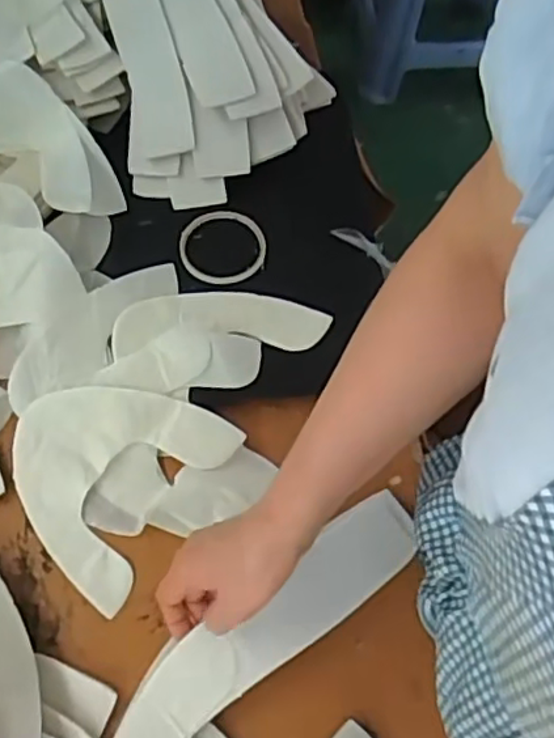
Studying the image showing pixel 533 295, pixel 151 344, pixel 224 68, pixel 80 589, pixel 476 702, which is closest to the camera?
pixel 533 295

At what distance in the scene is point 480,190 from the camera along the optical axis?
41.6 centimetres

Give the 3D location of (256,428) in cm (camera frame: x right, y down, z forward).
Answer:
(-1.9, 5.2, 64.6)

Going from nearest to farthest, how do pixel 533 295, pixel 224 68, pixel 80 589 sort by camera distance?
1. pixel 533 295
2. pixel 80 589
3. pixel 224 68

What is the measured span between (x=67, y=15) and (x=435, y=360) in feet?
1.779

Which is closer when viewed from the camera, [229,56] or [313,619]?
[313,619]

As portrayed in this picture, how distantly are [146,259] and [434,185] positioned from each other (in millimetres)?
1295

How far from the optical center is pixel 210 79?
704 mm

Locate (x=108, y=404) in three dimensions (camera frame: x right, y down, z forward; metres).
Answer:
(-0.146, 0.031, 0.629)

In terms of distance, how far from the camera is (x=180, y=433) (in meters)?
0.630

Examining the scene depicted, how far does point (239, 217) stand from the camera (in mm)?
739

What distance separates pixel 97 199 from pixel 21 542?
1.109 feet

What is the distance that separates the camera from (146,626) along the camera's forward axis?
0.574m

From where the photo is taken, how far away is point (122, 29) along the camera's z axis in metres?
0.739

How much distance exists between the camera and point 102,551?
0.599 meters

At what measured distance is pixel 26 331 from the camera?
0.667m

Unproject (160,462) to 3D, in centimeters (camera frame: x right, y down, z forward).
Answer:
(-10.1, 8.1, 63.1)

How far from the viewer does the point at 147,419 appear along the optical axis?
0.632 meters

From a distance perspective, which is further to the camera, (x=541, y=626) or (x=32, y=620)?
(x=32, y=620)

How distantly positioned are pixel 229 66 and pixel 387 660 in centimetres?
55.2

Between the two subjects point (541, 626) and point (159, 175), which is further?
point (159, 175)

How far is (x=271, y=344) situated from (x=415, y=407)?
0.237 meters

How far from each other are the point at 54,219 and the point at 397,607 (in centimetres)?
46.8
